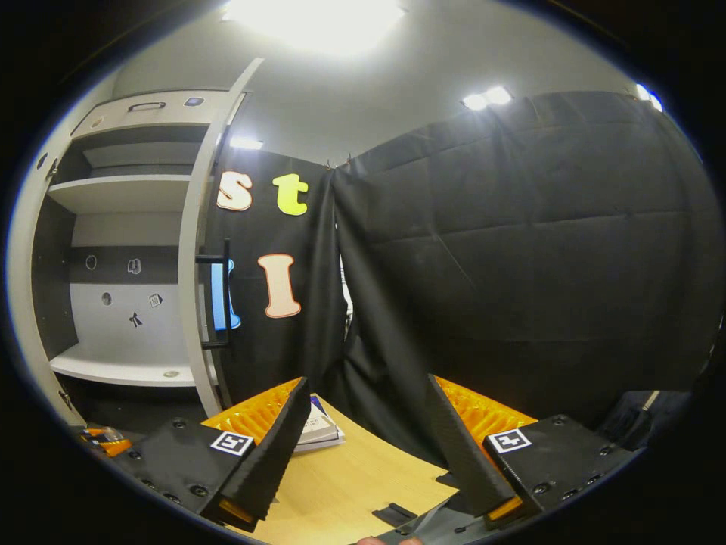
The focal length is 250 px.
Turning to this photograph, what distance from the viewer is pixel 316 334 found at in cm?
109.6

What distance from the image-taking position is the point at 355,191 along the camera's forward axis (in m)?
1.125

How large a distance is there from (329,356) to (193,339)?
3.336ft

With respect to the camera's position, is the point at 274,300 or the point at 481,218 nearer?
the point at 481,218

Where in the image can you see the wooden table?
(349, 484)

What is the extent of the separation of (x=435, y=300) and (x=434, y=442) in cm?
69.6

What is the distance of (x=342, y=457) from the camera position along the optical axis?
0.499m

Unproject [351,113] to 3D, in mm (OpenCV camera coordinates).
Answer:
(-118, -1732, 1850)

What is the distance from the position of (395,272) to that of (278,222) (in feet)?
2.001

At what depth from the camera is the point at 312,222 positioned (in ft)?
3.966

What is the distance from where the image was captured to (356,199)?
111.4cm

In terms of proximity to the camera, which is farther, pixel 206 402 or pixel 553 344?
pixel 553 344

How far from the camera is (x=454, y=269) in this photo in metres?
0.735

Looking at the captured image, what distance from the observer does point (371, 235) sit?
1021 millimetres

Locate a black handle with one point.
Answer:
(228, 294)

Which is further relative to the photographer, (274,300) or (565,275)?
(274,300)

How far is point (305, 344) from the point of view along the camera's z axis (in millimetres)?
1065

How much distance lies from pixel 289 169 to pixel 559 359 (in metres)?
1.476

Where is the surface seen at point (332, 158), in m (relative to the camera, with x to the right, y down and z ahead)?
(-0.210, -0.883, 1.472)
